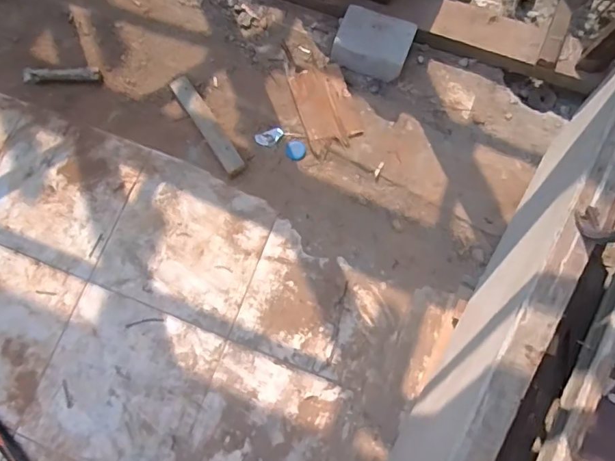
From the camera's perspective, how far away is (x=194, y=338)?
1215mm

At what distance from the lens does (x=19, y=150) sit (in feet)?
4.20

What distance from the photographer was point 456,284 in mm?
1247

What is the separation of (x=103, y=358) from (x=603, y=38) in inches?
57.56

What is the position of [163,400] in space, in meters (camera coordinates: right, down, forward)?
(-0.358, 0.419, 1.168)

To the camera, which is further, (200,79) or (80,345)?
(200,79)

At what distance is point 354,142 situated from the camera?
130.2 cm

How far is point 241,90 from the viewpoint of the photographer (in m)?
1.35

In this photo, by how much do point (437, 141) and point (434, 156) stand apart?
0.150 feet

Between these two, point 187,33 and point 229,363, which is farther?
point 187,33

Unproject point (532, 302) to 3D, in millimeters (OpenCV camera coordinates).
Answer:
(345, 111, 777)

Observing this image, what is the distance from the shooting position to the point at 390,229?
1289mm

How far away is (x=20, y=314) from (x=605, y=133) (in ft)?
4.37

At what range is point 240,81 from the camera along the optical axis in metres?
1.35

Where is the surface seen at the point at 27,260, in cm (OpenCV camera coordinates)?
(-74.8, 7.9, 122.0)

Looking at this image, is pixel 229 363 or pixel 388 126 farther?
pixel 388 126

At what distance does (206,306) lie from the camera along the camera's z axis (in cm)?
123.5

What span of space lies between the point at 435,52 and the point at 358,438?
104.4cm

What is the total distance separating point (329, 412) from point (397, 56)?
0.94 m

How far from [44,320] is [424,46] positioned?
1262 millimetres

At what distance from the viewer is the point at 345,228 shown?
128.2 centimetres
